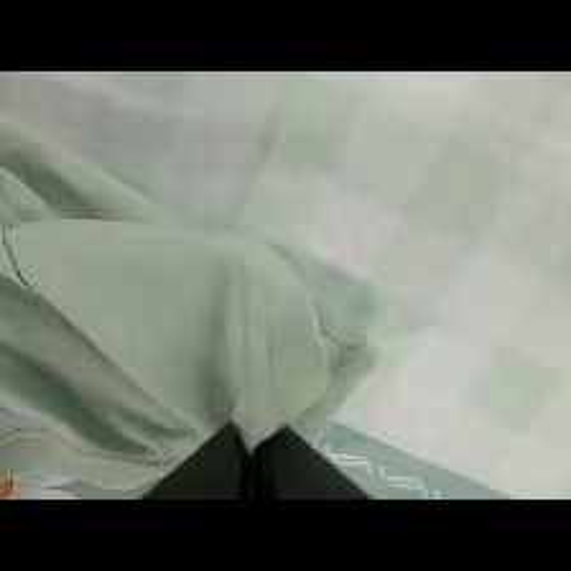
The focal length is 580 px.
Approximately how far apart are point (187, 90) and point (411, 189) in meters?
0.12

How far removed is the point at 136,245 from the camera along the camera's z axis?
0.30 meters

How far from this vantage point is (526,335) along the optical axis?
306 mm

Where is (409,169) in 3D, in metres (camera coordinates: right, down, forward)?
(0.078, -0.072, 0.282)

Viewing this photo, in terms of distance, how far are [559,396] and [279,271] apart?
167mm

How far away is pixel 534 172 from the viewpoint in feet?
0.91

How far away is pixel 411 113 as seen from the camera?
273 mm

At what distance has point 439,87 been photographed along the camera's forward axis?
0.878ft

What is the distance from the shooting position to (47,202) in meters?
0.30

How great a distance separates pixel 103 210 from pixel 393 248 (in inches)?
5.90

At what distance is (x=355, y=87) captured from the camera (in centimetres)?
27.1

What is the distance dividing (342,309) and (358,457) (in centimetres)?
9.5

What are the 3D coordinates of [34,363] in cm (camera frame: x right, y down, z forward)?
(-11.6, 2.5, 31.9)

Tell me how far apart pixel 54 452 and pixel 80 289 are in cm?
10.0

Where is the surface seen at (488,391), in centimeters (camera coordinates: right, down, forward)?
(13.2, 4.0, 32.1)

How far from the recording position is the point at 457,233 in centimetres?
29.1

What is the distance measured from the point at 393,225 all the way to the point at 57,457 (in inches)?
8.85

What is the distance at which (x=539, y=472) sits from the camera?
0.34 meters
